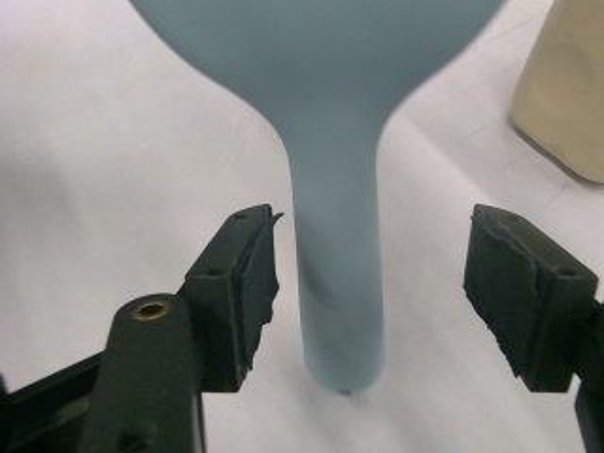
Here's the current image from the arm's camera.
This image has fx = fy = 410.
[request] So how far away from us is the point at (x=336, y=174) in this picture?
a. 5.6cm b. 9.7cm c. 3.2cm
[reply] b
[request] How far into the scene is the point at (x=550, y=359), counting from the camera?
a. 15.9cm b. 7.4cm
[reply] b
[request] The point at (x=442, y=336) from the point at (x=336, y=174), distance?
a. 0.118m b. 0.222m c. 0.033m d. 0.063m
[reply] a
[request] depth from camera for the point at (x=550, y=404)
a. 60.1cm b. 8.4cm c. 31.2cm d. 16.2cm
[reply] d
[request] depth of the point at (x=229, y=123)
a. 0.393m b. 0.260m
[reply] b
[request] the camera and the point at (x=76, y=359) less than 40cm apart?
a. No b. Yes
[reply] b
